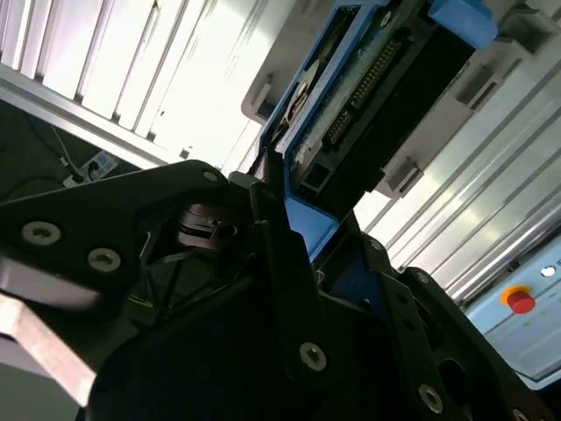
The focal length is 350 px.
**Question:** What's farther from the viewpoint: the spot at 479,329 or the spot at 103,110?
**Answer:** spot at 479,329

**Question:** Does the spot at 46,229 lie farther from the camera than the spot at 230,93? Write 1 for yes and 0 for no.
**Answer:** 0

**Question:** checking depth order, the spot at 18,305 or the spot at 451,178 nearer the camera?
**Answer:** spot at 18,305

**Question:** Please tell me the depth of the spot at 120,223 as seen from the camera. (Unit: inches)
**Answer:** 2.9

